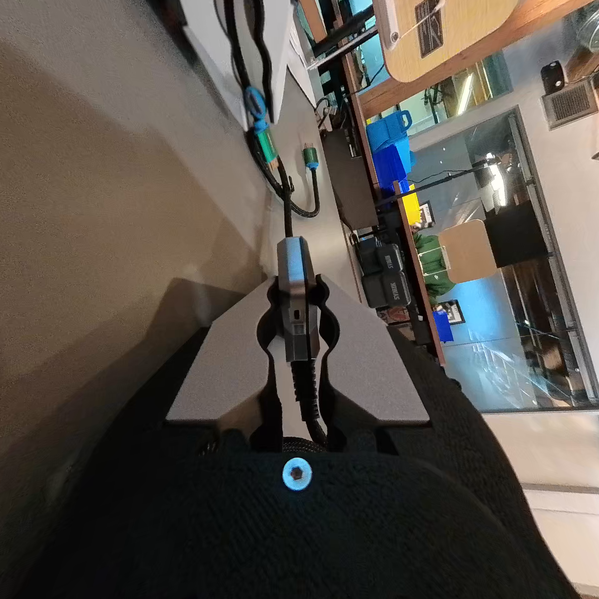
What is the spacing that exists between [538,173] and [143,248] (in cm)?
438.6

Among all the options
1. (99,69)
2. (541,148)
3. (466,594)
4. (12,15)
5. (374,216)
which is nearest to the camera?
(466,594)

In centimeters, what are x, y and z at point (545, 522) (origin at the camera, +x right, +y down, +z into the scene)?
(310.7, 281.5, 317.0)

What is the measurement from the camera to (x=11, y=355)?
0.226 feet

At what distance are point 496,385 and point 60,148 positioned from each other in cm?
440.8

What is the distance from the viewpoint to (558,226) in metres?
2.96

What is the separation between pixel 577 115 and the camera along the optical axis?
110.73 inches

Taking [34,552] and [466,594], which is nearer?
[466,594]

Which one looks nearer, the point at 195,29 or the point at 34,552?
the point at 34,552

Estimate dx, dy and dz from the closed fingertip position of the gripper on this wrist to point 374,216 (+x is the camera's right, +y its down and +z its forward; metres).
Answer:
(0.181, -0.185, 0.452)

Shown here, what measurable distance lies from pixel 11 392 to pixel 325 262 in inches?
12.53

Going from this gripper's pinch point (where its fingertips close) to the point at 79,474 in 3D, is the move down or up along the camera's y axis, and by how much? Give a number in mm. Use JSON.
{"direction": "down", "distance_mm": 66}

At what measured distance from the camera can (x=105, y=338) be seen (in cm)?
9.0

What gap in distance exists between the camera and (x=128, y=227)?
0.351 ft

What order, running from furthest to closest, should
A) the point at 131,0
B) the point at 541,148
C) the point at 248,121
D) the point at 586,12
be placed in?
the point at 541,148, the point at 586,12, the point at 248,121, the point at 131,0

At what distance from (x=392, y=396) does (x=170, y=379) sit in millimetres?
64

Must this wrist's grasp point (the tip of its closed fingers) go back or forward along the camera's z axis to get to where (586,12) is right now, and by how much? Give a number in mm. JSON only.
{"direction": "forward", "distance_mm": 2007}

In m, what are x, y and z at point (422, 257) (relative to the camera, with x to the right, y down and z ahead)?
(0.801, -0.274, 1.640)

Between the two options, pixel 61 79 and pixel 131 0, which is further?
pixel 131 0

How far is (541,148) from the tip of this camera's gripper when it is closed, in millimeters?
4404

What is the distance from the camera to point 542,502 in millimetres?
3141

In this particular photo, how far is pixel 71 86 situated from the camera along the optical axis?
0.10m

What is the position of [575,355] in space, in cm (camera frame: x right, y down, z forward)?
(331.1, 67.6, 301.5)

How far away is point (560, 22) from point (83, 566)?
201.93 inches

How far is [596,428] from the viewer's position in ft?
9.67

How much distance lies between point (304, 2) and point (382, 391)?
875 mm

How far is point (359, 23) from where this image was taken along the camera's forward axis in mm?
653
